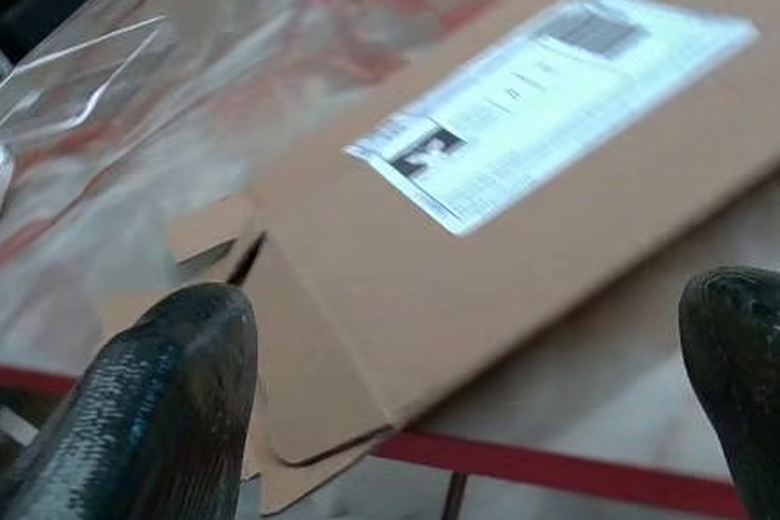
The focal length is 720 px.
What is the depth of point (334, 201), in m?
0.268
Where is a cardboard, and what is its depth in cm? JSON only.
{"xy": [384, 309], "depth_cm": 21.1}
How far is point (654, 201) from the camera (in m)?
0.185
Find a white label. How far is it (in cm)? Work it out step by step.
Pixel: (594, 63)
Endpoints: (405, 192), (674, 7)
Apparent span = sqrt((674 - 405)^2 + (192 - 7)^2) = 326 px
True span ≈ 11.2 cm
Depth = focal length * true span / apparent span = 720 * 11.2 / 326 = 24.7 cm
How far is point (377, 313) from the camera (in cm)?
21.1
